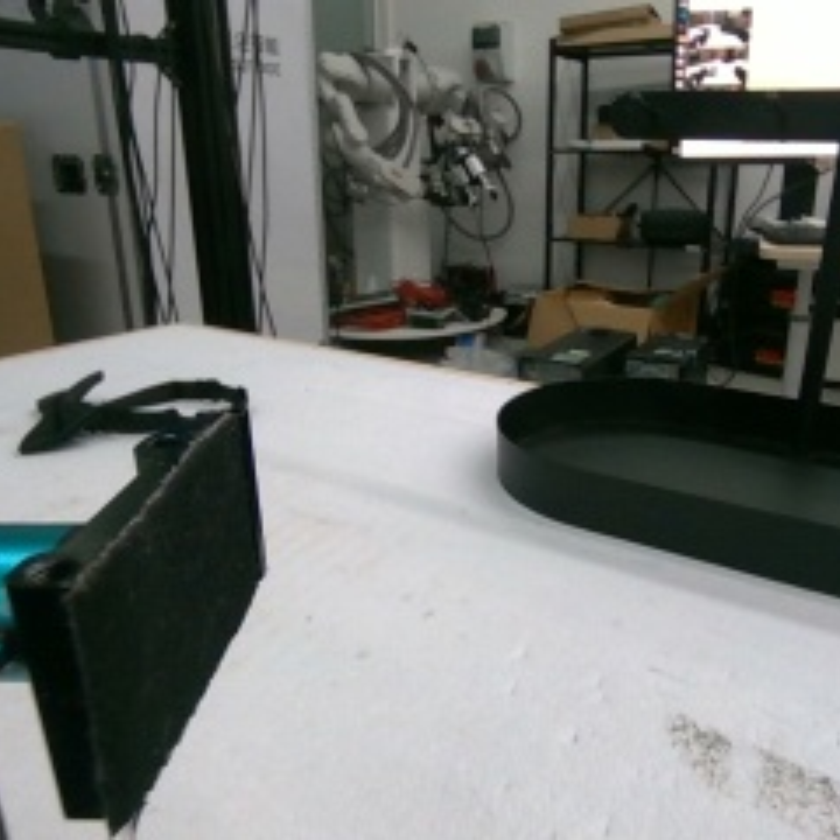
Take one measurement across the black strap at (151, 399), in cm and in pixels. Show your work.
True size ≈ 12.2 cm
Opposite edges: (39, 416), (236, 388)
Size in the image = √((236 - 39)² + (416 - 388)²) = 199 px
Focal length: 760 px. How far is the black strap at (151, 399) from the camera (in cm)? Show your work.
Distance = focal length × true size / size in the image = 760 × 12.2 / 199 = 46.6 cm
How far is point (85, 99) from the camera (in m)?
2.035
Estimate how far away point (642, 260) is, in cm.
334.3
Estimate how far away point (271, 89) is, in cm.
238.9
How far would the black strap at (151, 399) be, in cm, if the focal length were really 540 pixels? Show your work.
Distance = focal length × true size / size in the image = 540 × 12.2 / 199 = 33.1 cm
